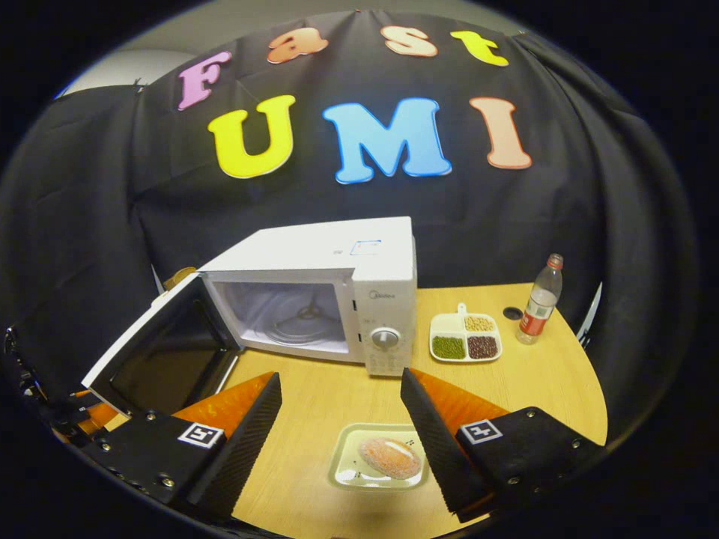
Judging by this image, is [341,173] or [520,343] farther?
[341,173]

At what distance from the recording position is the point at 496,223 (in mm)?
607

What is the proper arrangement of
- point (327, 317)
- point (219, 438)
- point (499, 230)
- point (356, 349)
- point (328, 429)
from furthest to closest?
point (499, 230), point (327, 317), point (356, 349), point (328, 429), point (219, 438)

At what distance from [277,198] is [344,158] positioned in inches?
9.64

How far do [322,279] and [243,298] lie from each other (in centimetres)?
29.6

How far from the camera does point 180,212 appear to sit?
0.702m

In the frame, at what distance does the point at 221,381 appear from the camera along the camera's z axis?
379 mm

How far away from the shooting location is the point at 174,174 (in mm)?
631

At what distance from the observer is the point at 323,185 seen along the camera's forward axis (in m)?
0.642

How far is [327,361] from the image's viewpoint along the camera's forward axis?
1.477 ft

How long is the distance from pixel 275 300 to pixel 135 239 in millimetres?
713

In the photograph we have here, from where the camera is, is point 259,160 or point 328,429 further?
point 259,160

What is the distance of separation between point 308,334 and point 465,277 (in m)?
0.509

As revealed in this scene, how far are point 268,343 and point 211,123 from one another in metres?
0.804

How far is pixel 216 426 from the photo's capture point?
68 millimetres

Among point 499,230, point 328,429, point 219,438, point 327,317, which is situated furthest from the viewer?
point 499,230

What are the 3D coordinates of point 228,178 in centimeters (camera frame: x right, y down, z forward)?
(-41.9, -34.2, 64.2)

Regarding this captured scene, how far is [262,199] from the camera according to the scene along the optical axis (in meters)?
0.672

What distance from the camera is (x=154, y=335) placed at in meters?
0.245

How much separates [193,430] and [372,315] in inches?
10.87

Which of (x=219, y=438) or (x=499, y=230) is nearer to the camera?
(x=219, y=438)

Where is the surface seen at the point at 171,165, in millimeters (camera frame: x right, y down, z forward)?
(-697, -459, 611)

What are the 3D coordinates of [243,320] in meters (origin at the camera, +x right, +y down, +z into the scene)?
(-0.268, 0.134, 0.500)
